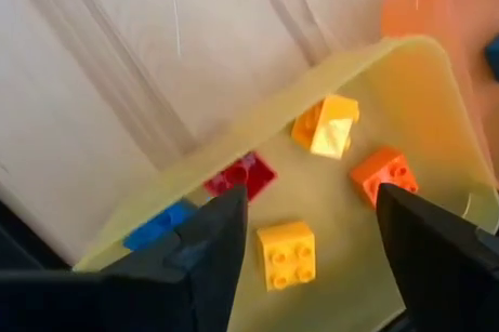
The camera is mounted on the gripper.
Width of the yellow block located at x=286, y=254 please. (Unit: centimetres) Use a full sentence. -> For the yellow block located at x=286, y=254, the width is 3.2 centimetres.
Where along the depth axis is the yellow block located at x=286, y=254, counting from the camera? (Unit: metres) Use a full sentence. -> The estimated depth of the yellow block located at x=286, y=254 from the camera is 0.205 metres.
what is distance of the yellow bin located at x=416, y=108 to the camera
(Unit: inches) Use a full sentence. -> In this image, the depth of the yellow bin located at x=416, y=108 is roughly 7.6 inches.
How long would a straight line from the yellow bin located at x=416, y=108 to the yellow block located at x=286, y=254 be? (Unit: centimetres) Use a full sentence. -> The yellow bin located at x=416, y=108 and the yellow block located at x=286, y=254 sit about 11.1 centimetres from each other.
